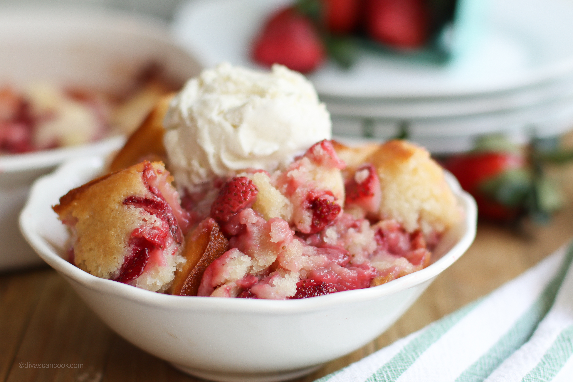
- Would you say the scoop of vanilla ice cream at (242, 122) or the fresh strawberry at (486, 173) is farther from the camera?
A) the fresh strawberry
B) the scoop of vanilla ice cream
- A
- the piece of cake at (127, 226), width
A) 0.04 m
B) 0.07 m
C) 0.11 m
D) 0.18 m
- A
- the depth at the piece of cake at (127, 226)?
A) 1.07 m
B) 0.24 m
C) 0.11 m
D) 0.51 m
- B
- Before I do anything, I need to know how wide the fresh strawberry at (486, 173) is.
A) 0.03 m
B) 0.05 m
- A
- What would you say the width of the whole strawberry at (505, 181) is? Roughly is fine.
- 0.03 m
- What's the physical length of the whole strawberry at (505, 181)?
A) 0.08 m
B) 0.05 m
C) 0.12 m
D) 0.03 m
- B
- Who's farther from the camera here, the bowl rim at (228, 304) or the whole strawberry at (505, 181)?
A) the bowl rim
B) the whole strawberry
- B
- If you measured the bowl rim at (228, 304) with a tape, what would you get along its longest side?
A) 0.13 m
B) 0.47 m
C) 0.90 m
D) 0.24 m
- A
